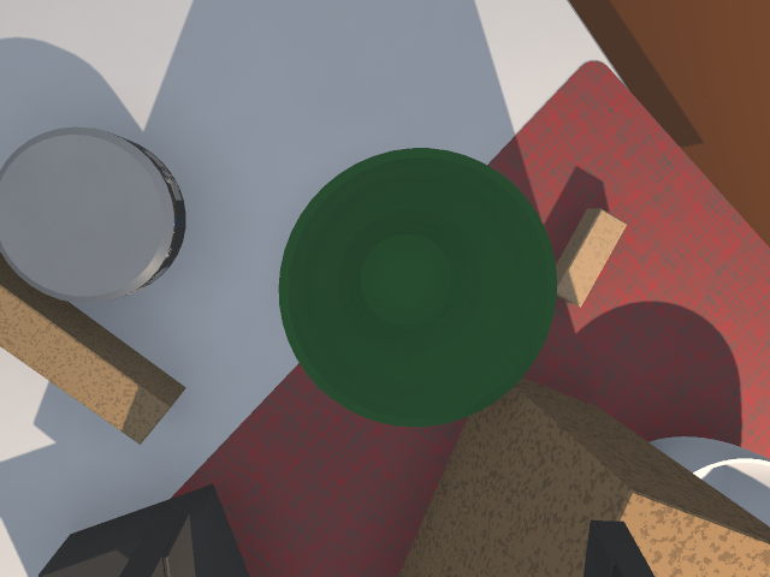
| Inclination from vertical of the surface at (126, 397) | 90° |
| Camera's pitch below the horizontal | 81° |
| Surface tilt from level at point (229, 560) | 90° |
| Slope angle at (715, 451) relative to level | 87° |
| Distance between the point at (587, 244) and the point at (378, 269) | 0.117 meters |
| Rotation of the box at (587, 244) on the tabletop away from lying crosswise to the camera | 62° |
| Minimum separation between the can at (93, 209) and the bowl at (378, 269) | 0.060 meters |
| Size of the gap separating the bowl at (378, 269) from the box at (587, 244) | 0.031 meters |
